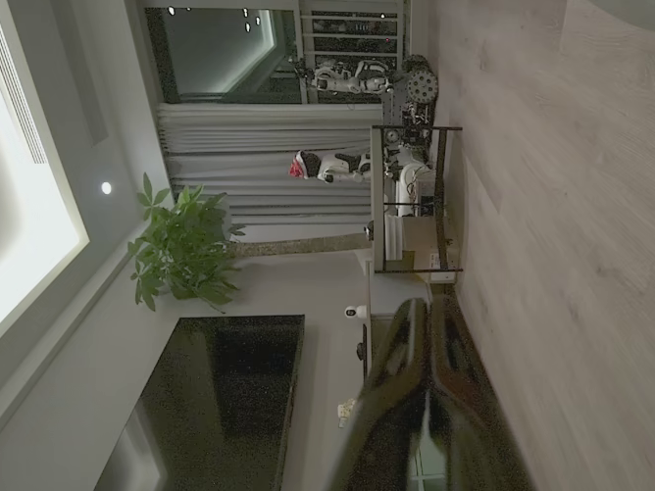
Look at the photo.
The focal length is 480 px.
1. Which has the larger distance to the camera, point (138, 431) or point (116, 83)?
point (116, 83)
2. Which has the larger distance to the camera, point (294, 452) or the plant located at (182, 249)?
the plant located at (182, 249)
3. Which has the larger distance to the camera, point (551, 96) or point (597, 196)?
point (551, 96)
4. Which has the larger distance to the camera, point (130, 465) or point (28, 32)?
point (28, 32)
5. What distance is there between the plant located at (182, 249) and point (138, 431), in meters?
about 1.4m
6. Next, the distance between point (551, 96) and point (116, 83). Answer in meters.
about 3.6m
